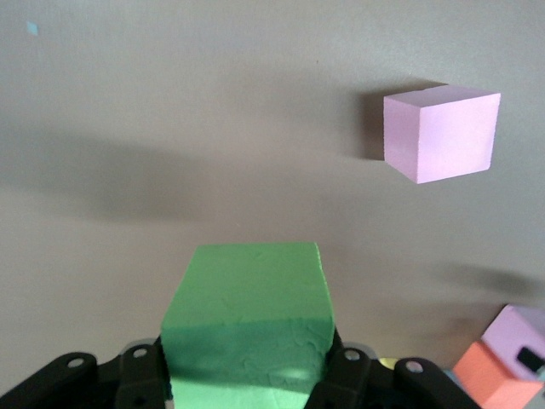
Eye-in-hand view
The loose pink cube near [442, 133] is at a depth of 9.5 in.
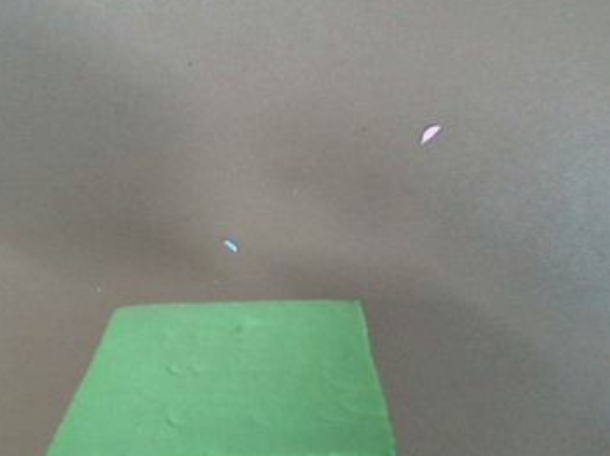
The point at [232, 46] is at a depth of 10.1 in.
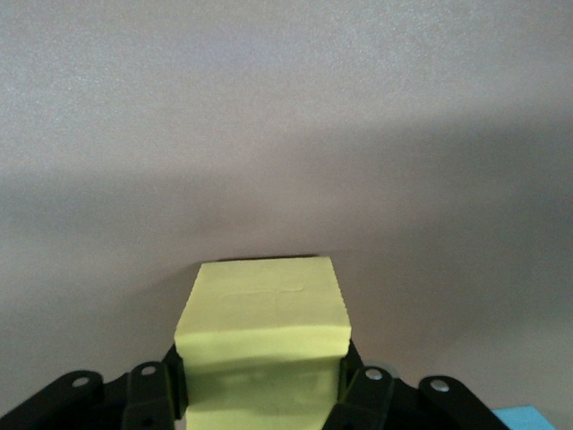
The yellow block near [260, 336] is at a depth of 4.9 in.
